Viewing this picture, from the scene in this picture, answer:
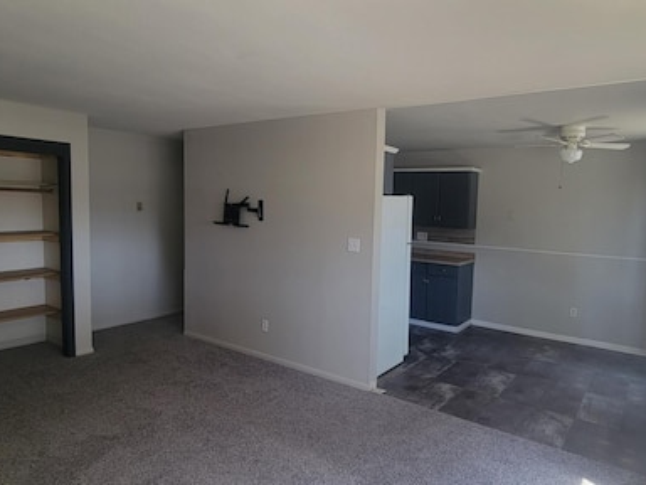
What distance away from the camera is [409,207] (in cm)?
426

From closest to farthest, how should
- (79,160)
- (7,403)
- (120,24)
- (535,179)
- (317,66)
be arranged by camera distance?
(120,24) → (317,66) → (7,403) → (79,160) → (535,179)

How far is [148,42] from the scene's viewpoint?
221cm

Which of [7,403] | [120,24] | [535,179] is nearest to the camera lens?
[120,24]

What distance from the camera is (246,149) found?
171 inches

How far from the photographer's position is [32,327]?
15.8ft

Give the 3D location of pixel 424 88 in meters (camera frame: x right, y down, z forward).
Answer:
(0.65, -0.97, 2.77)

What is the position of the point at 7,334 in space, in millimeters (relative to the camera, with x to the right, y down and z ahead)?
(-3007, 884, 4652)

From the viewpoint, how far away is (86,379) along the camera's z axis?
3.86 meters

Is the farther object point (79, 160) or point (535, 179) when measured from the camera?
point (535, 179)

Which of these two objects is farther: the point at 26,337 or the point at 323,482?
the point at 26,337

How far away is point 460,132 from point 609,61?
91.7 inches

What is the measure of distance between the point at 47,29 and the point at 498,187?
4.77 meters

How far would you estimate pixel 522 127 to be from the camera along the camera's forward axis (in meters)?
3.96

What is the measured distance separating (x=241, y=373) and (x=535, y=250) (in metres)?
3.65

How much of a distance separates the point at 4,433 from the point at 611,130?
17.2 feet

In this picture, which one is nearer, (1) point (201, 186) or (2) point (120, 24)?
(2) point (120, 24)

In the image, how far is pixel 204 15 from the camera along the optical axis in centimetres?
184

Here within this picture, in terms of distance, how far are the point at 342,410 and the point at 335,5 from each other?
264 cm

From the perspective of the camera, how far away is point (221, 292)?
4701mm

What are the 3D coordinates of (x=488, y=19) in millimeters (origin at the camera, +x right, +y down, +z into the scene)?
(649, -868, 1690)

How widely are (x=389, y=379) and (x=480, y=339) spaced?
1737 mm

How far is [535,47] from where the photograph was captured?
6.41 ft
